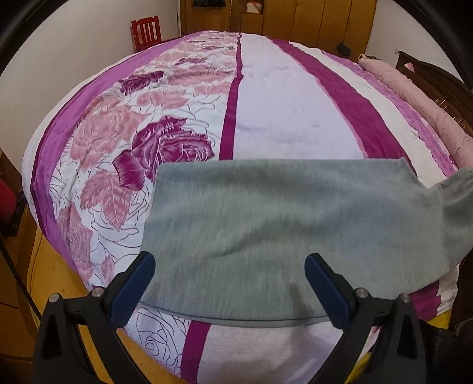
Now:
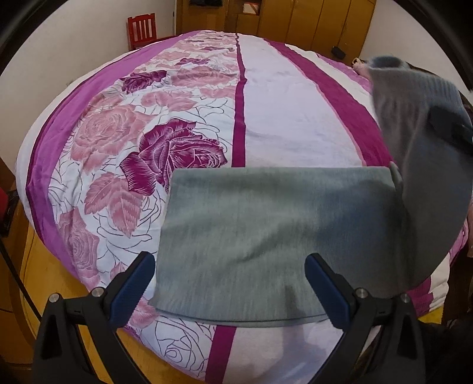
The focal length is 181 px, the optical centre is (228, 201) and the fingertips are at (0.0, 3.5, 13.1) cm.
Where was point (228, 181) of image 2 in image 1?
[214, 174]
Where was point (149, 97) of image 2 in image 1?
[144, 96]
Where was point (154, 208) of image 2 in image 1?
[142, 202]
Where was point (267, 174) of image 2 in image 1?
[255, 166]
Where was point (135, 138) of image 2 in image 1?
[129, 136]
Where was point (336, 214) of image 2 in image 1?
[332, 208]
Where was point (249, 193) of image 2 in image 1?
[236, 186]
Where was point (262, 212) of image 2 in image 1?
[247, 206]
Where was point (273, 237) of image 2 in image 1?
[257, 232]
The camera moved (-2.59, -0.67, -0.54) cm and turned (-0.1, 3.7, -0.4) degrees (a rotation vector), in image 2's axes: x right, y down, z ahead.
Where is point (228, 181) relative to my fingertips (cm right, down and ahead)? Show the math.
Same point in image 1: (214, 174)
Lens distortion: small
Corrected for the turn = (214, 174) rotated by (0.1, -3.7, 0.4) degrees = (202, 173)
Parallax in x = 202 - 228 = -26 px
Pixels from centre = 202 - 228 = -26 px
Depth = (focal length × move right - pixels from centre × move ahead) / parallax = (181 × (-2.59) - (-26) × (-0.54)) / (-26) = (-468.79 - 14.04) / (-26) = -482.83 / (-26) = 18.6 cm
Right of the camera = (x - centre x) × depth / focal length = (228 - 228) × 18.6 / 181 = 0.0 cm
Down from the camera = (y - centre y) × depth / focal length = (181 - 201) × 18.6 / 181 = -2.1 cm
Offset = (right, down, depth) - fingertips = (0.0, -2.1, 18.6) - (0.0, 3.5, 13.1) = (0.0, -5.6, 5.5) cm
Between the fingers? no
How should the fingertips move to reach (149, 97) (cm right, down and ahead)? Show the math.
Same point in image 1: (144, 96)
Lens distortion: too large to triangulate
Estimated depth ≈ 24.2 cm
Right of the camera ≈ -13.0 cm
Down from the camera ≈ -17.3 cm
Offset = (right, down, depth) - fingertips = (-13.0, -17.3, 24.2) - (0.0, 3.5, 13.1) = (-13.0, -20.8, 11.1) cm
Between the fingers? no
